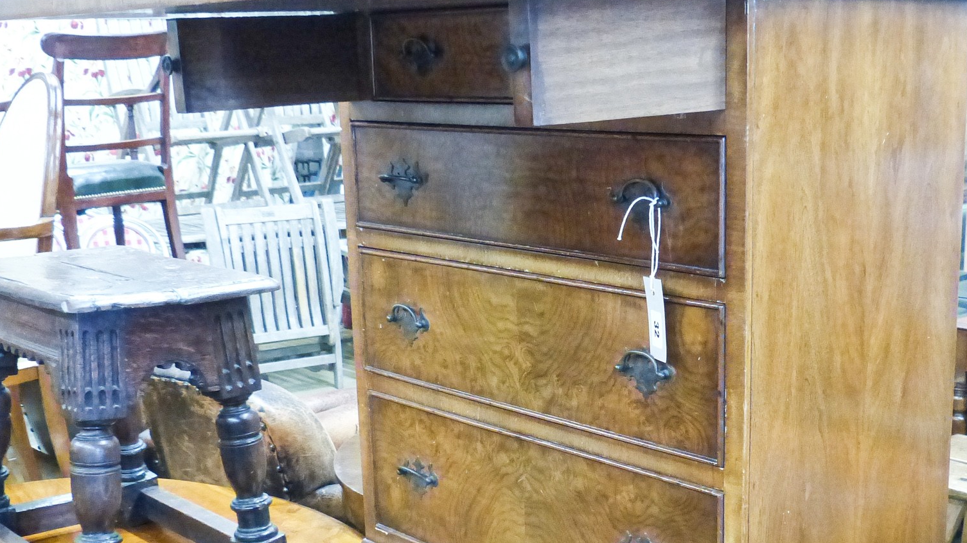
the walnut bachelor chest @ (550, 352) z distance from camera: 2.0 m
estimated 3D distance, the burr walnut drawer front @ (546, 189) to the paper price tag @ (656, 318): 0.2 m
real distance the spot at pixel (892, 407) to the walnut bachelor chest @ (550, 352): 0.4 m
Euclidean the spot at pixel (642, 478)–the spot at pixel (408, 343): 0.4 m
